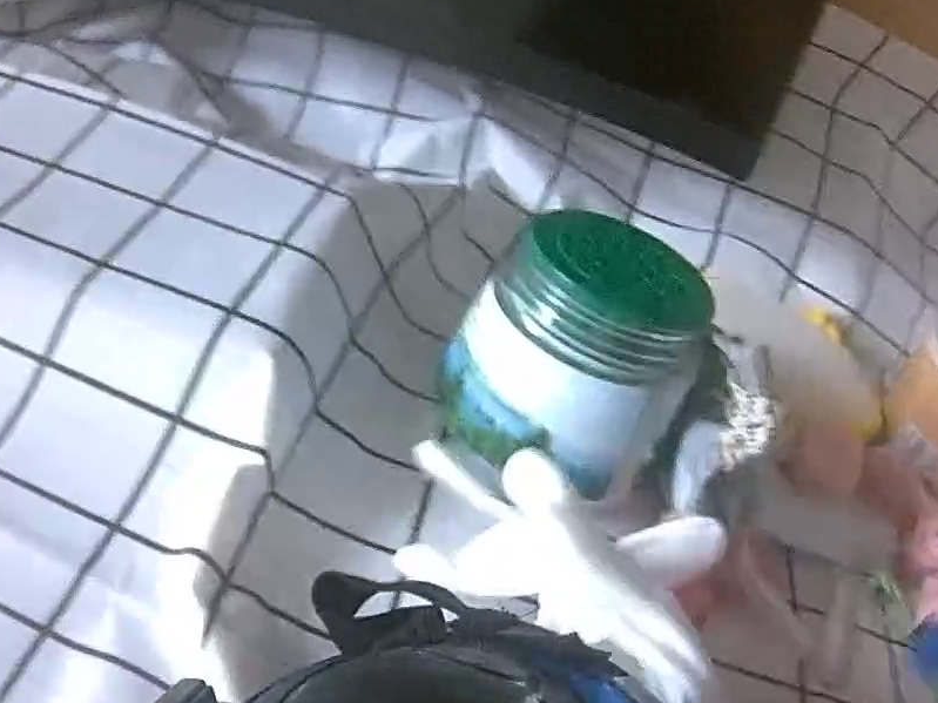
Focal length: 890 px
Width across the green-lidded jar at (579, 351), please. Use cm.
~7.1 cm

